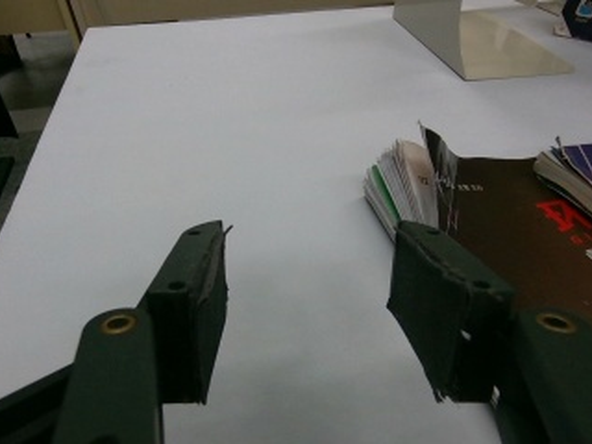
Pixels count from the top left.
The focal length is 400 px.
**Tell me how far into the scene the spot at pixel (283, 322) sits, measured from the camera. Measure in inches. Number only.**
5.4

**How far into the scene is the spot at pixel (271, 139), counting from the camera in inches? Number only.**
8.6

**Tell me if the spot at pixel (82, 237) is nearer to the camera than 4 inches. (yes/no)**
No.

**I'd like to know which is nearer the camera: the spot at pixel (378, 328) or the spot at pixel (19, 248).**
spot at pixel (378, 328)

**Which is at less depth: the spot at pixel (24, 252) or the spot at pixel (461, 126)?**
spot at pixel (24, 252)

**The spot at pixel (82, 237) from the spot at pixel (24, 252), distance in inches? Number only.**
0.9

